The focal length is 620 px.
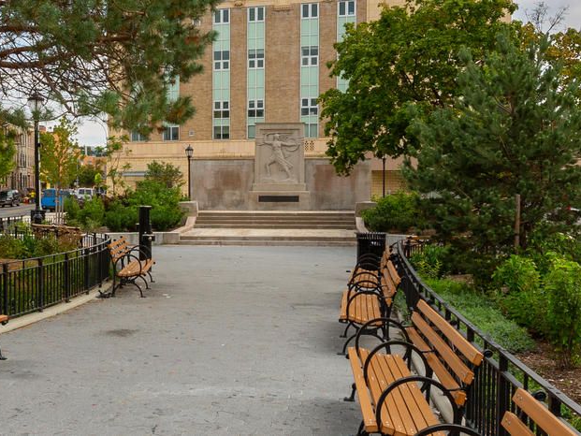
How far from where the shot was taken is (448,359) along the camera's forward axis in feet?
15.6

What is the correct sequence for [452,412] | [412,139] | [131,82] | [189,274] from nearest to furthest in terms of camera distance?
[452,412]
[131,82]
[189,274]
[412,139]

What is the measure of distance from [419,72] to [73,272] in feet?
55.1

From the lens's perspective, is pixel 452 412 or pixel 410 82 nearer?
pixel 452 412

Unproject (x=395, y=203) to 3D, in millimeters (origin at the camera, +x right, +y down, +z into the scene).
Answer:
(4504, -623, 26733)

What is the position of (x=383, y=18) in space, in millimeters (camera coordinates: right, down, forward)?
(3729, -8045, 25038)

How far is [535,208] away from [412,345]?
621cm

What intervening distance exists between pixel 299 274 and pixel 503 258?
6226mm

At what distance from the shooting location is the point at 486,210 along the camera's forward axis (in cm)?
1061

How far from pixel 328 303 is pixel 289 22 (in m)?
51.5

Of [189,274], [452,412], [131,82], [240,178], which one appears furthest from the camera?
[240,178]

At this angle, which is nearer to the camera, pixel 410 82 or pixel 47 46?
pixel 47 46

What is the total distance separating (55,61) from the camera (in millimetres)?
11357

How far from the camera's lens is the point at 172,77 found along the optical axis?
44.2ft

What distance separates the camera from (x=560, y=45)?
2781 cm

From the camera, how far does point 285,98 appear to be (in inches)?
2331

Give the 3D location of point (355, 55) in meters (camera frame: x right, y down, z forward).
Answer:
(2.59, -6.52, 24.95)

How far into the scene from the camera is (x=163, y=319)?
9902 millimetres

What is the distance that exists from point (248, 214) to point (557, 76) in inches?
823

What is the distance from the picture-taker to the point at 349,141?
25.1 metres

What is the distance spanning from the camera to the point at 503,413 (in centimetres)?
423

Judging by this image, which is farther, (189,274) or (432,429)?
(189,274)

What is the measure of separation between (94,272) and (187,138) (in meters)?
49.9
